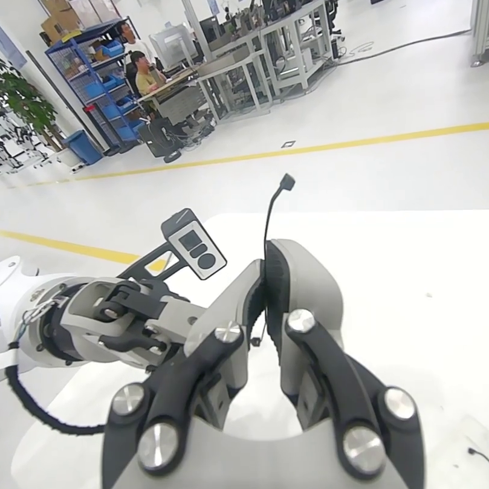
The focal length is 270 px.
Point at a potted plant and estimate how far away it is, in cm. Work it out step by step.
Position in the image: (16, 88)
Opposite edges: (12, 110), (33, 86)
Size in pixels = sqrt((33 - 12)**2 + (110 - 86)**2) = 32 px
Real size ~ 50.1 cm
Distance = focal length * real size / size in pixels = 270 * 50.1 / 32 = 422.7 cm
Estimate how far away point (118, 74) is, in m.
4.206
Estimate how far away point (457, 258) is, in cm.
38.1
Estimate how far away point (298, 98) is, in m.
3.558
